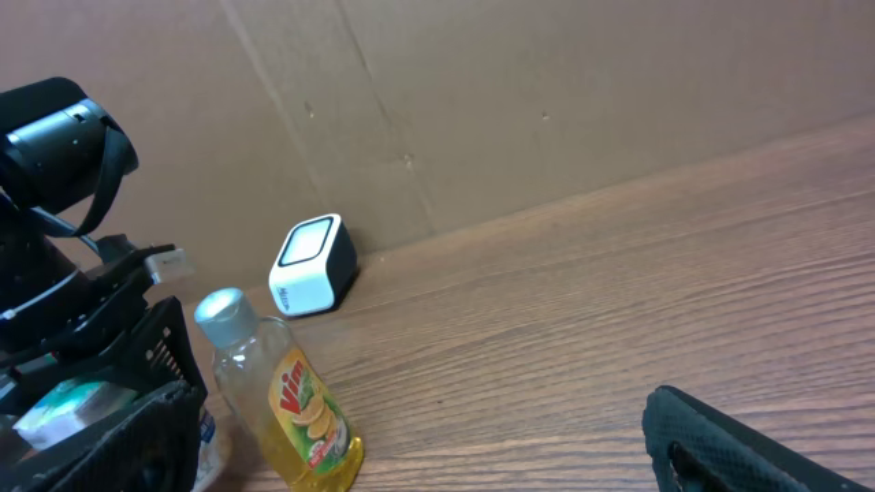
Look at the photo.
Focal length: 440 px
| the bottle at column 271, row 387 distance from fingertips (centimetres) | 22 |
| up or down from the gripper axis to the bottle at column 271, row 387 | down |
